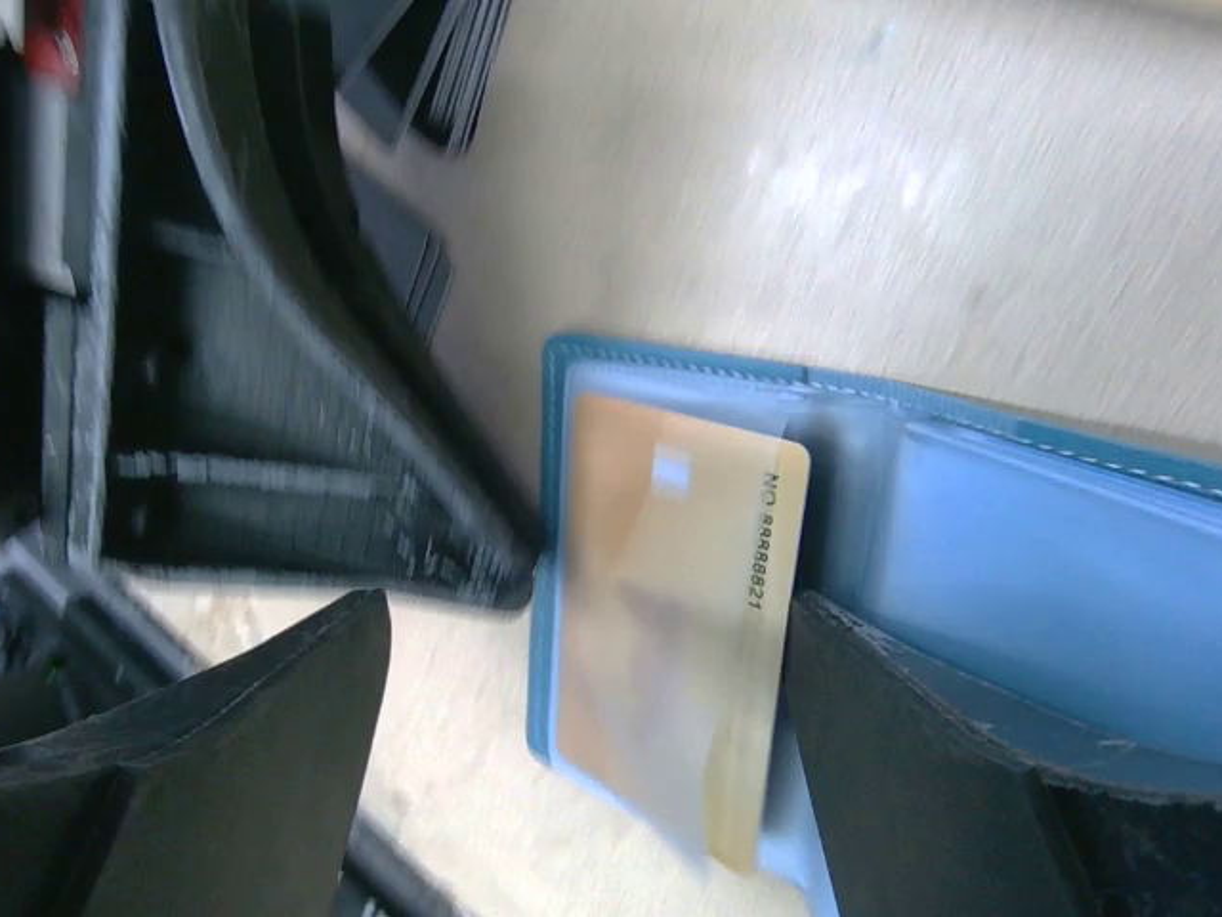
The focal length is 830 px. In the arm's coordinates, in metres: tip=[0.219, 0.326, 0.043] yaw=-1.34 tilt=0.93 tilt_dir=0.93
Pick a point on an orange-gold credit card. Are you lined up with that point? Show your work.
Orange-gold credit card: pixel (684, 482)
Spot straight below the gripper: (652, 588)
Offset right in the picture ≈ 0.007 m
Offset up in the picture ≈ 0.022 m
Picture right, in the arm's axes = (cos(yaw), sin(yaw)) = (cos(-1.34), sin(-1.34)) = (0.229, -0.973)
Picture up, in the arm's axes = (-sin(yaw), cos(yaw)) = (0.973, 0.229)
Move = offset right × picture right + offset up × picture up = 0.007 × (0.229, -0.973) + 0.022 × (0.973, 0.229) = (0.023, -0.002) m
Target = tip + move = (0.219, 0.326) + (0.023, -0.002) = (0.242, 0.324) m
Length of the move = √(0.023² + (-0.002)²) = 0.023 m
Lined up (within 0.02 m)? 0.023 ≥ 0.02, so no
